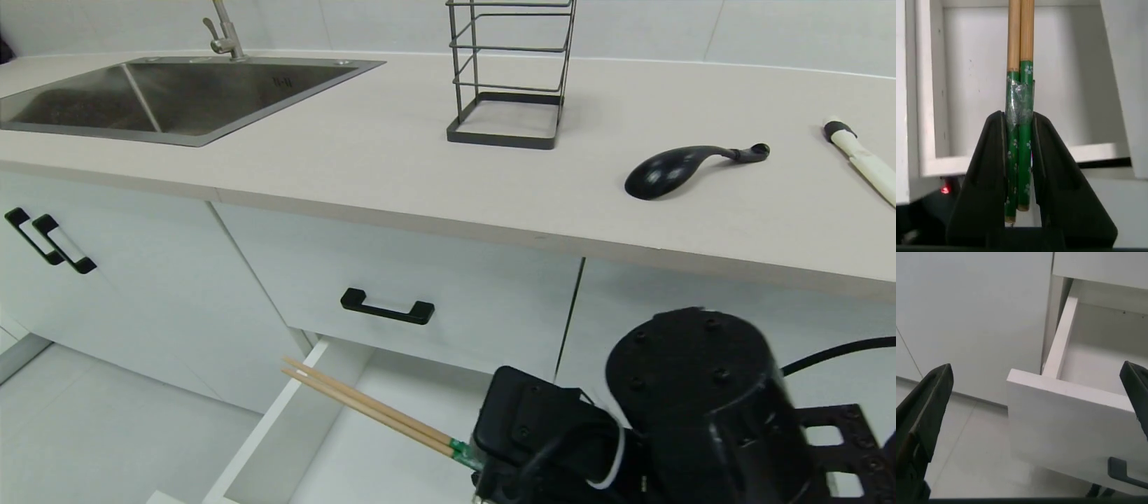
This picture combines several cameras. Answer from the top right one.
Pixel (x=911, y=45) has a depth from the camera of 23.7 cm.
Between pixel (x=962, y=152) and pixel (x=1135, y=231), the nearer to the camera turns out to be pixel (x=1135, y=231).
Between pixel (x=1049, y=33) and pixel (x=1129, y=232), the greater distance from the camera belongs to pixel (x=1049, y=33).
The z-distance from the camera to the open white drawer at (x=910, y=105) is 21.9 cm.
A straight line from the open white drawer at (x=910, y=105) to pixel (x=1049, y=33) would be 32.8 cm long.
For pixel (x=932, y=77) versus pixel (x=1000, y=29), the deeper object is pixel (x=1000, y=29).
